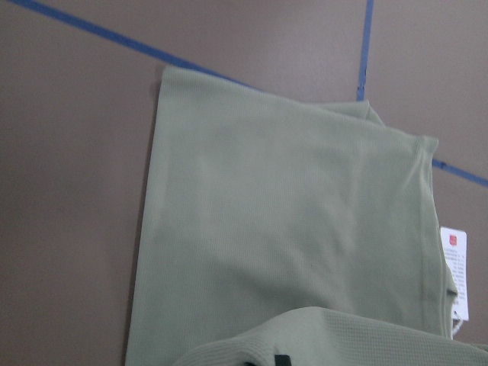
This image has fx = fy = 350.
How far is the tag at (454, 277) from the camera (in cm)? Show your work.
True size ≈ 10.4 cm
Edges: (453, 228), (456, 319)
Size in the image = √((456 - 453)² + (319 - 228)²) = 91 px
Distance = focal length × true size / size in the image = 350 × 10.4 / 91 = 40.0 cm
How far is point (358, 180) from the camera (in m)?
0.394
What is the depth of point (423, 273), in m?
0.389
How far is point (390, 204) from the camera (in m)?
0.401
